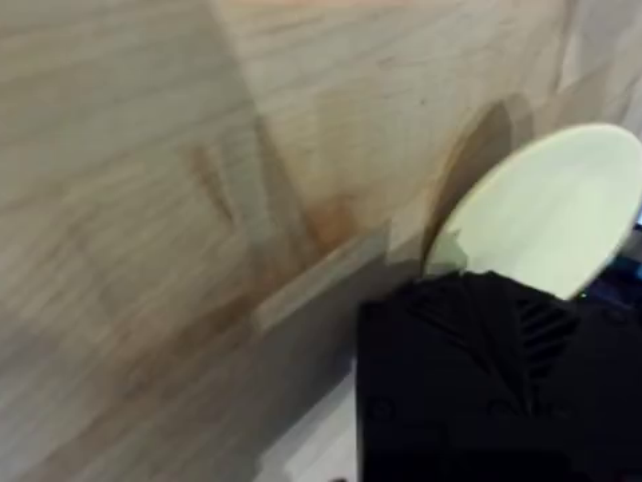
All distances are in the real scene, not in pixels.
Calculate the distance from point (103, 158) to point (214, 342).
Answer: 5.2 cm
Estimate the camera's range to point (332, 437).
Answer: 18.6 cm
Can you tell how far point (47, 427) is from the camera?
Answer: 8.8 cm
Now determine: point (103, 158) or point (355, 125), which is farther from the camera?
Answer: point (355, 125)
Which of the two, point (8, 426) or point (214, 342), is further from the camera?
Answer: point (214, 342)
What depth would a depth sensor at the camera report for point (186, 200)?
Answer: 9.3 cm
